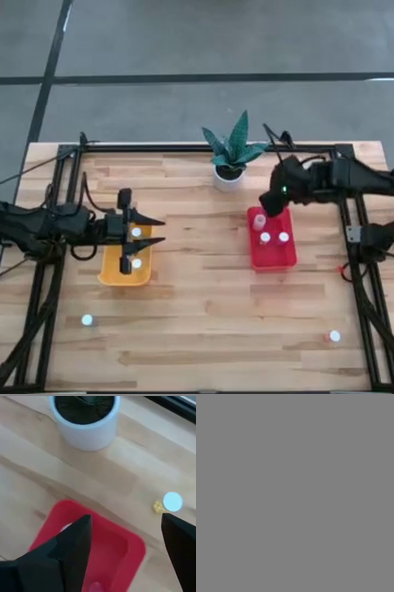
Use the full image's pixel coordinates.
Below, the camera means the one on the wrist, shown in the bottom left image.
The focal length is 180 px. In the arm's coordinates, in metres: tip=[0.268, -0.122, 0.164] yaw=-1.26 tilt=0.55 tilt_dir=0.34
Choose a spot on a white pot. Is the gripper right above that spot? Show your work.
White pot: at (85, 417)
Going straight down, the gripper lands at: (124, 525)
Error right in the image: about -0.053 m
Error up in the image: about 0.146 m
Image right, in the arm's axes = (cos(yaw), sin(yaw)) = (cos(-1.26), sin(-1.26)) = (0.306, -0.952)
Image up, in the arm's axes = (-sin(yaw), cos(yaw)) = (0.952, 0.306)
Move = error right * image right + error up * image up = -0.053 * (0.306, -0.952) + 0.146 * (0.952, 0.306) = (0.123, 0.095) m
Target = tip + move = (0.268, -0.122) + (0.123, 0.095) = (0.391, -0.027) m
Length of the move = sqrt(0.123^2 + 0.095^2) = 0.155 m
Lined up (within 0.02 m)? 0.155 >= 0.02, so no
